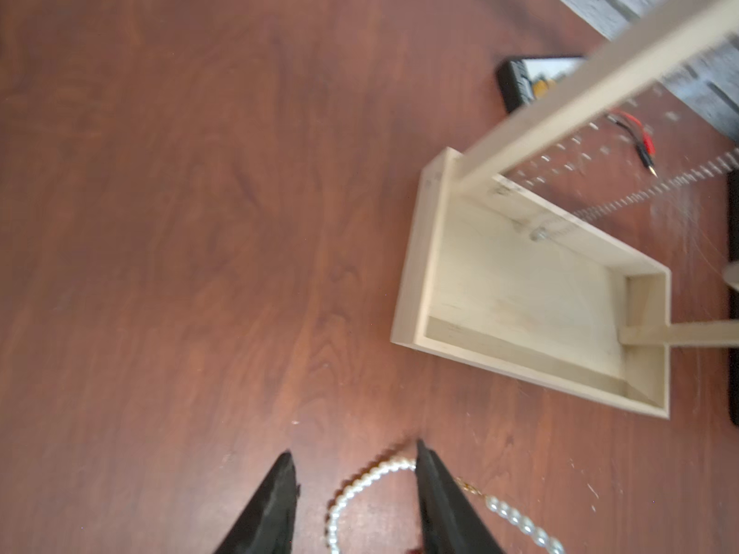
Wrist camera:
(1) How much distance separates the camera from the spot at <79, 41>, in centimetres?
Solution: 19.7 cm
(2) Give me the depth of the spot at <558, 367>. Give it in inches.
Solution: 12.4 in
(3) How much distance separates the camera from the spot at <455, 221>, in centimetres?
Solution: 29.1 cm
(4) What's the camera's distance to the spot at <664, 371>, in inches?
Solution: 12.8 in
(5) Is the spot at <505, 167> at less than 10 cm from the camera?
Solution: No
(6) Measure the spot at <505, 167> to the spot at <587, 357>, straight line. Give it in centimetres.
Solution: 23.5 cm
